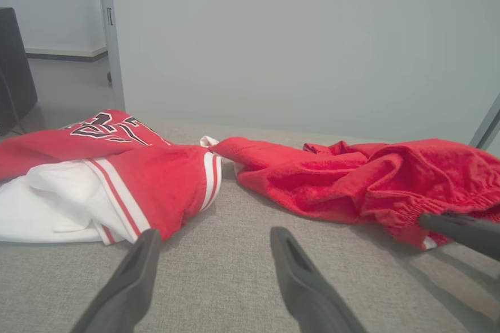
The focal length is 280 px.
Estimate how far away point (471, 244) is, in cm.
18.2
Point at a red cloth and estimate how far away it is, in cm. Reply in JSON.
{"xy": [382, 182], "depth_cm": 23.5}
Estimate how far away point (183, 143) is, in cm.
38.7
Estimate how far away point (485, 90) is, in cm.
65.3
